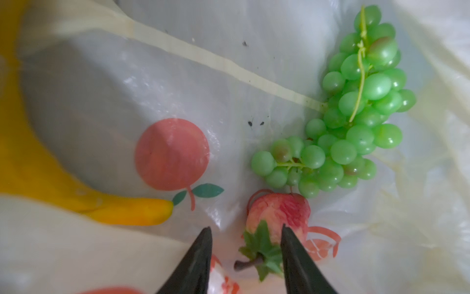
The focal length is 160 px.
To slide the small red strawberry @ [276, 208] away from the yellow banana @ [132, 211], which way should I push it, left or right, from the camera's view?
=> right
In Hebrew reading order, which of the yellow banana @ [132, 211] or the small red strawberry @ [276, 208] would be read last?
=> the yellow banana
